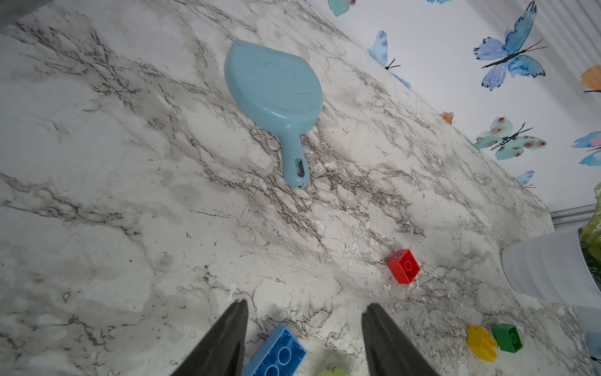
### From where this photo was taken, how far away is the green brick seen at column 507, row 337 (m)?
about 0.337 metres

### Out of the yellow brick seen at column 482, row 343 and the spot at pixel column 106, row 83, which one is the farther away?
the yellow brick seen at column 482, row 343

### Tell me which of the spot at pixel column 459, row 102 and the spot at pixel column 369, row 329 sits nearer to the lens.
the spot at pixel column 369, row 329

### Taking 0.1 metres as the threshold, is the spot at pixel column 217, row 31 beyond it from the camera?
yes

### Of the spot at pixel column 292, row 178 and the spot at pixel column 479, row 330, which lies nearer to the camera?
the spot at pixel column 292, row 178

